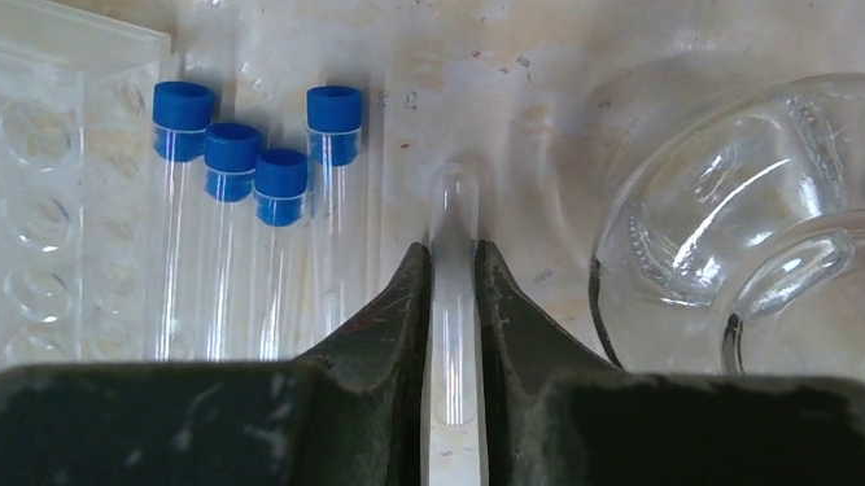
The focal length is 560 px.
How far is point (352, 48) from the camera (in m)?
0.133
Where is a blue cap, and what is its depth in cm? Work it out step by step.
Pixel: (333, 103)
Endpoints: (335, 86), (335, 165)
Apparent size = 165 − 86 = 79 px
Real size ≈ 1.9 cm
Distance from the camera = focal length × real size ÷ apparent size = 560 × 1.9 ÷ 79 = 13.5 cm
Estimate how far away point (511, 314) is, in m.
0.096
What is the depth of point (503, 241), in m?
0.150
